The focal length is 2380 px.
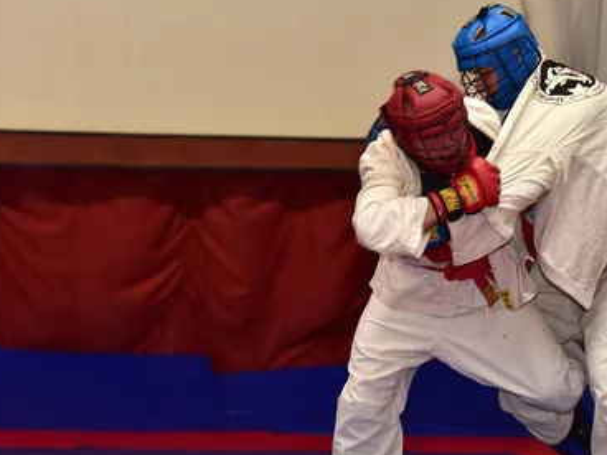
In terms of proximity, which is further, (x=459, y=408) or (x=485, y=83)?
(x=459, y=408)

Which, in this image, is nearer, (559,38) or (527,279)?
(527,279)

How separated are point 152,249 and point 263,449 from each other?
1.56 m

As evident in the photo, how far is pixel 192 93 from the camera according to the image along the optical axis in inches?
489

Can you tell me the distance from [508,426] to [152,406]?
1.90 meters

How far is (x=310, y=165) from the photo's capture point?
12184 mm

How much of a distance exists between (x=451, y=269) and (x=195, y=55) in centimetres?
621

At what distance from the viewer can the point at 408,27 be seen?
12.7m

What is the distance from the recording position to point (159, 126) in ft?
40.6

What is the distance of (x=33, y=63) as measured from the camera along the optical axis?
12216 millimetres

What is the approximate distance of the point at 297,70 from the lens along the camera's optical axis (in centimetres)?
1258

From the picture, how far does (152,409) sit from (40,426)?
0.58 meters

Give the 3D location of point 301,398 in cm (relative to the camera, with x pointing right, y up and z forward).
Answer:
(-1, -89, 1238)

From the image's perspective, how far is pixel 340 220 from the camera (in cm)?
1249

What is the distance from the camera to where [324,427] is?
1234cm

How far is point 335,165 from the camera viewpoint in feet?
40.0

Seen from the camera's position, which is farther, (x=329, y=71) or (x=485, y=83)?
(x=329, y=71)

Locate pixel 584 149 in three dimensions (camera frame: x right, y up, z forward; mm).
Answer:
(739, 206, 6257)

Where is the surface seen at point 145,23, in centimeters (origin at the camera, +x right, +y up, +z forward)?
(-81, 105, 1234)

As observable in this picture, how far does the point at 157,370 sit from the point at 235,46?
1.73m

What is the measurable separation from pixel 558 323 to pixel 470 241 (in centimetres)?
98
